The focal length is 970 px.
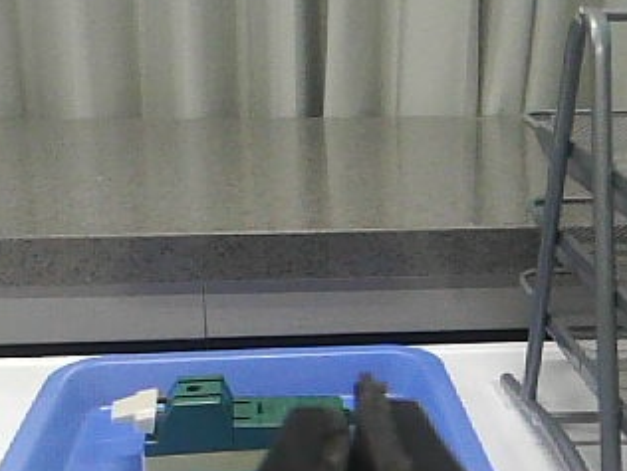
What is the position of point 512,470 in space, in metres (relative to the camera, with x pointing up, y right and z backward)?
(-0.143, 0.122, -0.590)

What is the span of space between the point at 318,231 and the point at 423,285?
0.310ft

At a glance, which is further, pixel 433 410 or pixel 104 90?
pixel 104 90

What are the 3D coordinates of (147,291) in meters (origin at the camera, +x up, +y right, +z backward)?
(-0.043, -0.129, -0.763)

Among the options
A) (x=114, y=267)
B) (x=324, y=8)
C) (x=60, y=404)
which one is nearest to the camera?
(x=60, y=404)

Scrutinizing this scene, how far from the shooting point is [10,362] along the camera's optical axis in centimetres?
76.4

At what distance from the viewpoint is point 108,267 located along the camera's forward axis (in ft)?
2.48

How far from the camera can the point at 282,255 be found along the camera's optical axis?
2.472 ft

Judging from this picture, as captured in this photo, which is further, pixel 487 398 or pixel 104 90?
pixel 104 90

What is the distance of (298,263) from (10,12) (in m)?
0.73

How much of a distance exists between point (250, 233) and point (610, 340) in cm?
33.6

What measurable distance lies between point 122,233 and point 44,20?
638 mm

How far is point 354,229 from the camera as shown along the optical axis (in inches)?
29.63

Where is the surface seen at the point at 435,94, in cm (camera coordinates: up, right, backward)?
(18.3, 15.8, -125.6)

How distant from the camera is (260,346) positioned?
2.575 feet

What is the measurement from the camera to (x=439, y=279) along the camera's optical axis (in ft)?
2.50

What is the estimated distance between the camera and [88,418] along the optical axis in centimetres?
65.6

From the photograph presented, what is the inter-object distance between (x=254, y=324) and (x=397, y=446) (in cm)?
67.8

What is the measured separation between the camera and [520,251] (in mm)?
754

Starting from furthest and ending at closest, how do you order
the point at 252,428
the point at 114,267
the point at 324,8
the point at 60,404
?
the point at 324,8 → the point at 114,267 → the point at 60,404 → the point at 252,428

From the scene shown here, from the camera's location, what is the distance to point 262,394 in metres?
0.68

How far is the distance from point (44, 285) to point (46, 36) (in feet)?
2.06

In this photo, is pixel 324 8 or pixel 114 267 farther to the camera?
pixel 324 8
